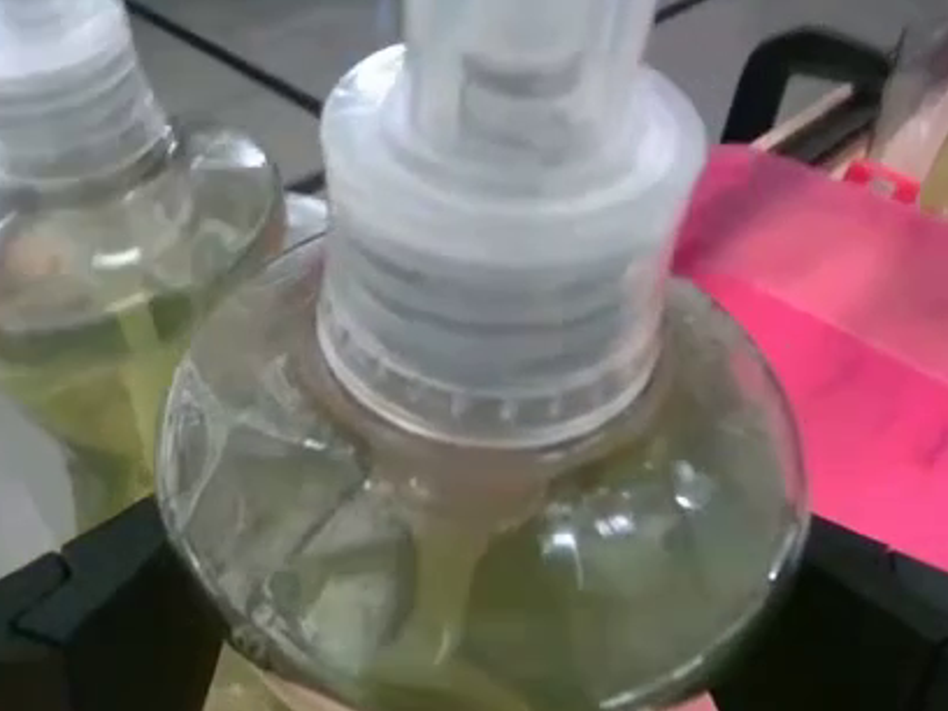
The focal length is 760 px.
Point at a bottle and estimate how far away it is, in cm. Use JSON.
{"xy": [486, 516], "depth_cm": 6.5}
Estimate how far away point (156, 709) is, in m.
0.08
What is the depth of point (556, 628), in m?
0.06
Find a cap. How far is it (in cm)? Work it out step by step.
Location: (519, 147)
Edges: (330, 189), (688, 194)
Apparent size = √((688 − 330)² + (194 − 189)²) = 358 px
Actual size ≈ 2.7 cm
Distance from the camera = focal length × actual size ÷ apparent size = 760 × 2.7 ÷ 358 = 5.7 cm
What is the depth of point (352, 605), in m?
0.07
